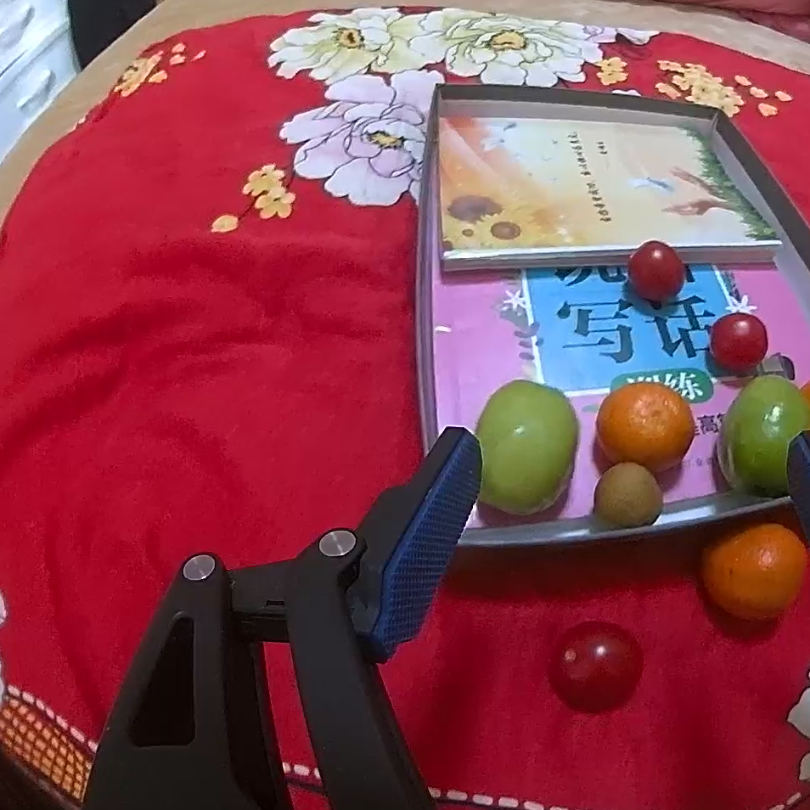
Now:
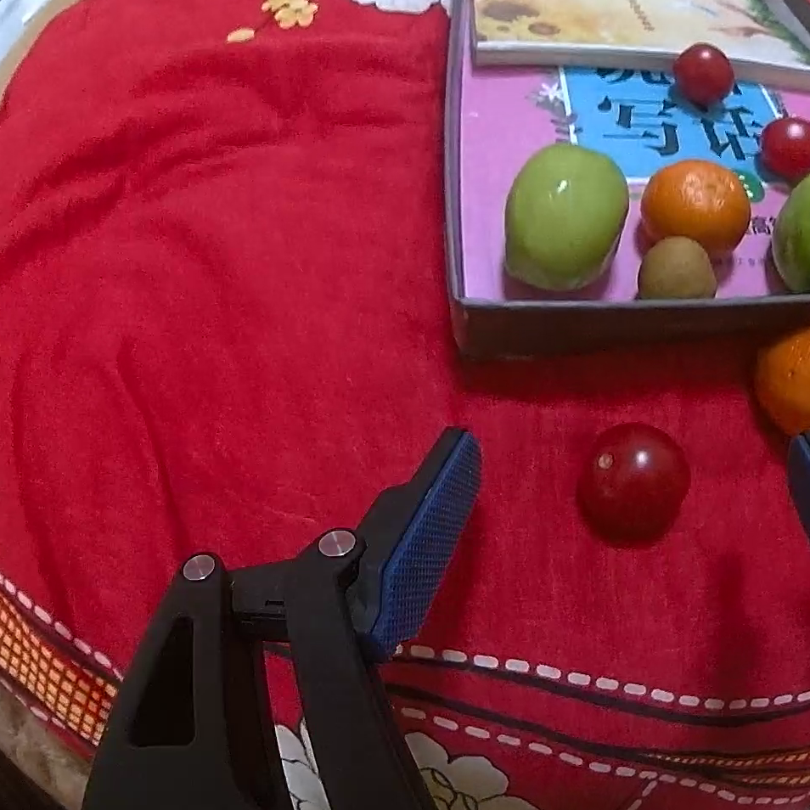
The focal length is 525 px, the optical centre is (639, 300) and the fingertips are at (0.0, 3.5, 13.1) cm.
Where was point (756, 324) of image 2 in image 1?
[701, 528]
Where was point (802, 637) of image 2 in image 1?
[748, 776]
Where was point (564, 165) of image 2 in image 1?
[522, 406]
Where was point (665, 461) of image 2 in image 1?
[622, 649]
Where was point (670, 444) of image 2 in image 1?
[626, 636]
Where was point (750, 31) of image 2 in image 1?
[704, 206]
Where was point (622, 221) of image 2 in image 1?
[575, 451]
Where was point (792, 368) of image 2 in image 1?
[730, 567]
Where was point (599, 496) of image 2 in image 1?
[567, 678]
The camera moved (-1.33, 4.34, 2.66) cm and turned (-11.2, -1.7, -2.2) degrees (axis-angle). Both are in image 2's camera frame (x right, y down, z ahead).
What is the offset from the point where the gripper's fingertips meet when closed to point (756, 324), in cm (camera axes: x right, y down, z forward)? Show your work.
Same point in image 1: (701, 528)
Lens distortion: too large to triangulate
Depth by eye ~ 17.4 cm
Right of the camera = (x - centre x) * depth / focal length = (756 - 639) * 17.4 / 525 = 3.9 cm
Down from the camera = (y - centre y) * depth / focal length = (324 - 300) * 17.4 / 525 = 0.8 cm
From the fingertips = (right, down, depth) - fingertips = (3.9, 0.8, 17.4) - (0.0, 3.5, 13.1) = (3.9, -2.7, 4.3) cm
Is that point where the fingertips would close? no
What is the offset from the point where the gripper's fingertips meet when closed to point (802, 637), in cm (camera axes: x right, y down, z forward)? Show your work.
Same point in image 1: (748, 776)
Lens distortion: significant, but it mostly cancels in the depth
Corrected for the turn = (748, 776) rotated by (11.2, 1.7, 2.2) degrees = (734, 621)
Disparity in x = 734 - 802 = -68 px
Pixels from centre = 734 - 639 = 95 px
Depth = (focal length * move right - pixels from centre * move ahead) / disparity = (525 * (-1.33) - 95 * 2.66) / (-68) = (-698.25 - 252.7) / (-68) = -950.95 / (-68) = 14.0 cm
Right of the camera ~ 5.4 cm
Down from the camera ~ 11.0 cm
From the fingertips = (right, down, depth) - fingertips = (5.4, 11.0, 14.0) - (0.0, 3.5, 13.1) = (5.4, 7.5, 0.9) cm
Is that point where the fingertips would close? no
